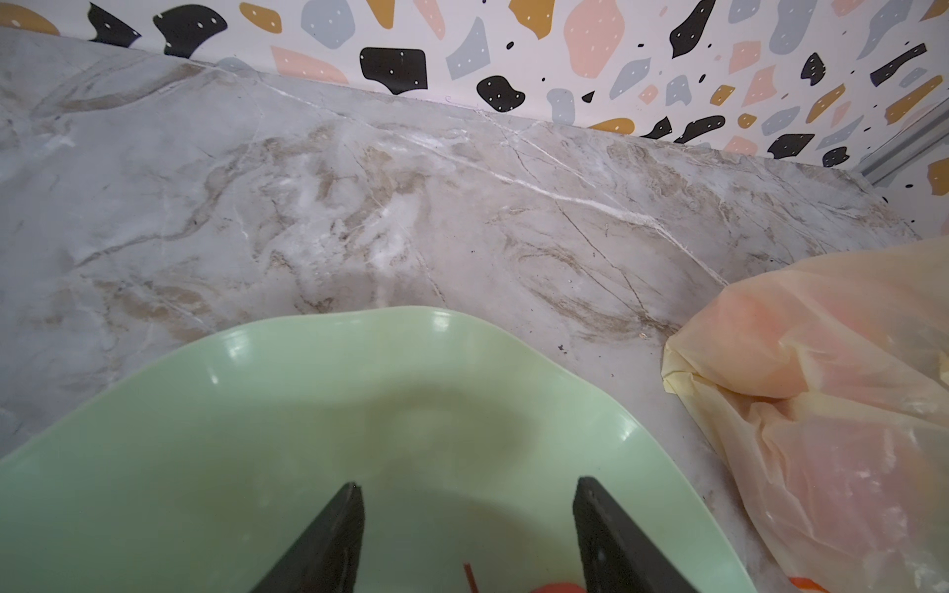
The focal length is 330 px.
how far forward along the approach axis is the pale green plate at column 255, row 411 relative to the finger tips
approx. 1.9 cm

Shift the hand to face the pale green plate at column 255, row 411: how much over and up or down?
left: 6.8 cm, up: 1.3 cm

